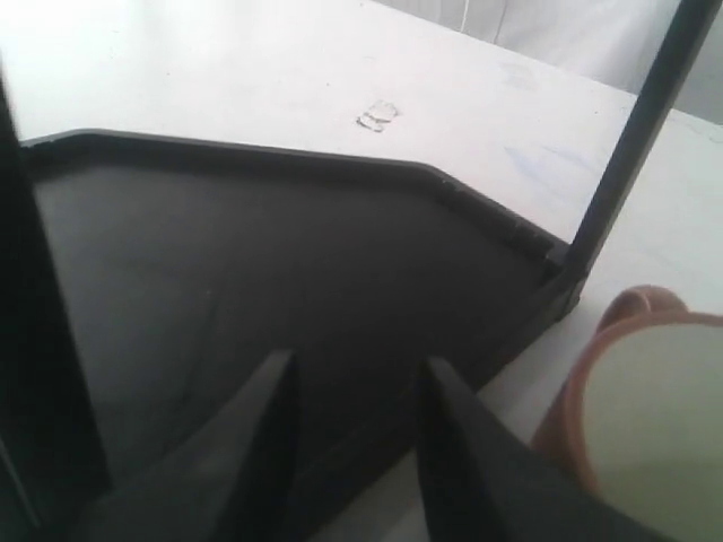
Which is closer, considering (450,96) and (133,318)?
(133,318)

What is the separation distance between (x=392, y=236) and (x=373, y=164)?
0.07 metres

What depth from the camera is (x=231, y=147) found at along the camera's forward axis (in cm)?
32.9

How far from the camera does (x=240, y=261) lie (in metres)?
0.26

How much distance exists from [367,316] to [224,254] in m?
0.08

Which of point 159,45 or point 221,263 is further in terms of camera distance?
point 159,45

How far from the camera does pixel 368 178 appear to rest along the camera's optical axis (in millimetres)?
324

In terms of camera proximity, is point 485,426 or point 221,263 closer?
point 485,426

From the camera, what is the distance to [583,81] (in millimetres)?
507

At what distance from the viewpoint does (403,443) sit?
0.18 metres

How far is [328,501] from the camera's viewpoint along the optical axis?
0.16 metres

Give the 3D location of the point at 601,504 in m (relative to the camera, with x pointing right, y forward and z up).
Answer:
(0.030, 0.069, -0.032)

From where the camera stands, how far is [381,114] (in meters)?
0.41

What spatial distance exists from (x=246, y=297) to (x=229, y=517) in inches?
7.03

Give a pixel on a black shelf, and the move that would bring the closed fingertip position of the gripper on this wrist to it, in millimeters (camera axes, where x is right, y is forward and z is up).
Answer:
[226, 260], offset (-61, 136, 26)

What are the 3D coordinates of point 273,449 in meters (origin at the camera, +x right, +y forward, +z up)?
(-0.014, 0.090, -0.033)

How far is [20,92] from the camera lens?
394 millimetres

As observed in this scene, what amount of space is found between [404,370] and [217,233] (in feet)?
0.39
